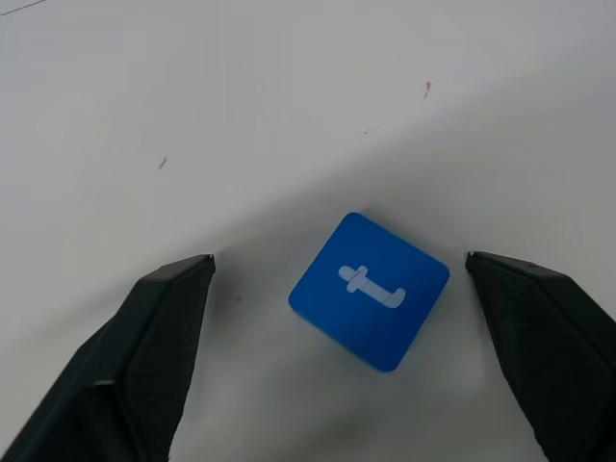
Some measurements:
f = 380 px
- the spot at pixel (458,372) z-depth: 10.0 centimeters
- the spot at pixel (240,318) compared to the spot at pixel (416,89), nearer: The spot at pixel (240,318)
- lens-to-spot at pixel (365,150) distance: 13.0 centimeters
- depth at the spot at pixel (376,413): 9.8 centimeters
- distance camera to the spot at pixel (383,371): 9.4 centimeters
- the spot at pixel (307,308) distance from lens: 10.0 centimeters
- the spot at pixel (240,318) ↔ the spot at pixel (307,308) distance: 2.2 centimeters
